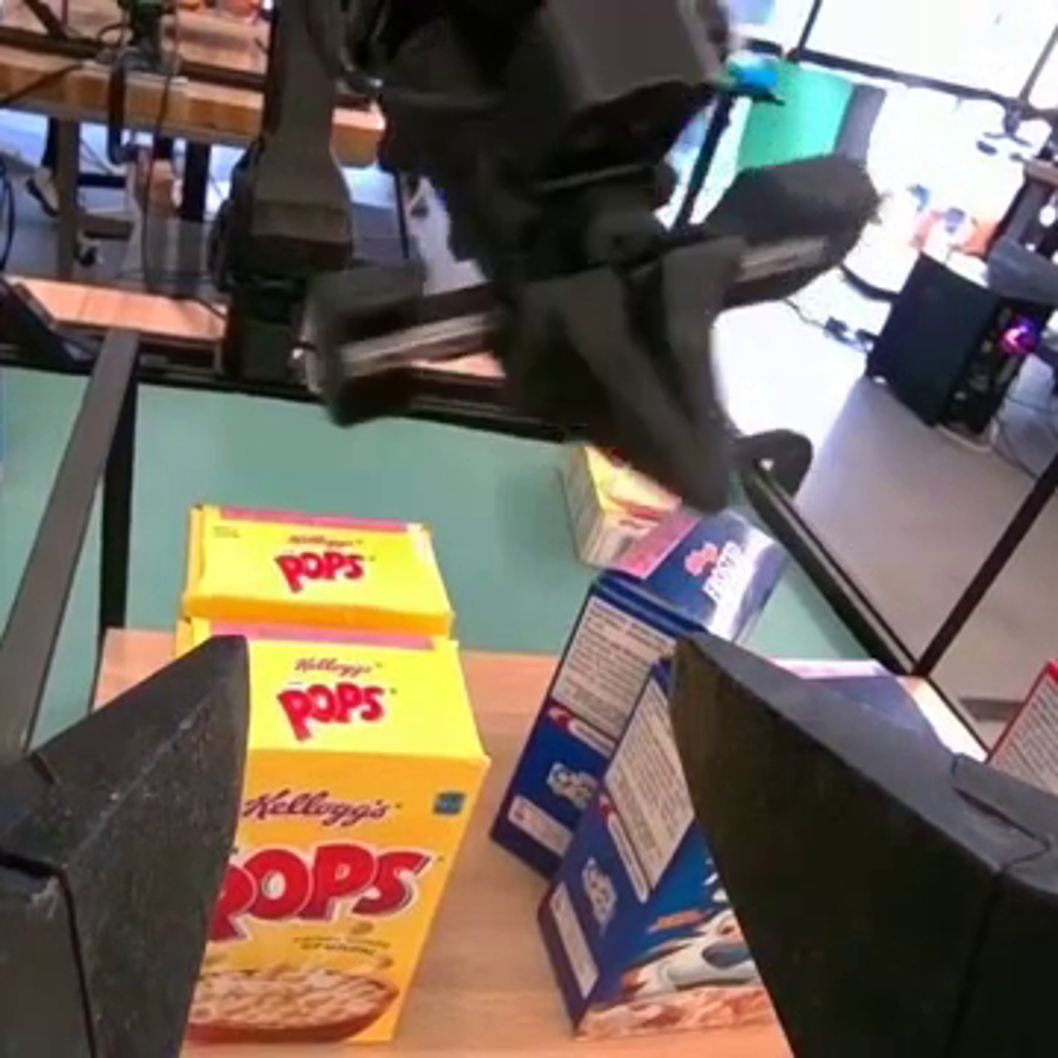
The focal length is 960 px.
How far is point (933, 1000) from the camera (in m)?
0.065
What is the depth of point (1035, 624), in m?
2.294
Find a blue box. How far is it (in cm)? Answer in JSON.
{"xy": [645, 938], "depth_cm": 26.4}
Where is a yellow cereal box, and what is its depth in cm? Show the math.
Pixel: (324, 571)
Edges: (189, 560), (438, 578)
Span in the image = √((438 − 189)² + (578 − 560)²) = 250 px
Actual span ≈ 6.8 cm
Depth = focal length × actual span ÷ span in the image = 960 × 6.8 ÷ 250 = 26.1 cm
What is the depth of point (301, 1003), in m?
0.258
